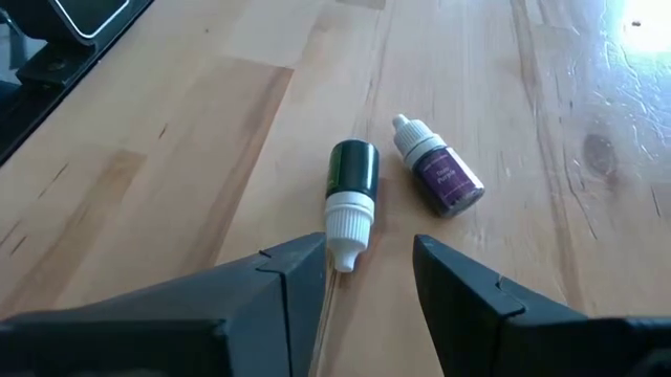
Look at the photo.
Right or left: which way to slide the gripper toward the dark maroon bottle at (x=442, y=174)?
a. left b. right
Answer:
b
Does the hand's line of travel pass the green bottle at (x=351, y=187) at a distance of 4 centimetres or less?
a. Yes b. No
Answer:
a
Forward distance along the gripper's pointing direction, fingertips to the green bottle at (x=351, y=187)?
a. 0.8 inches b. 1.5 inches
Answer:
a
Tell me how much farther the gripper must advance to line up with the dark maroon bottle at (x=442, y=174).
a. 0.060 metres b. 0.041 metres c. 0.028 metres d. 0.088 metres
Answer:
c
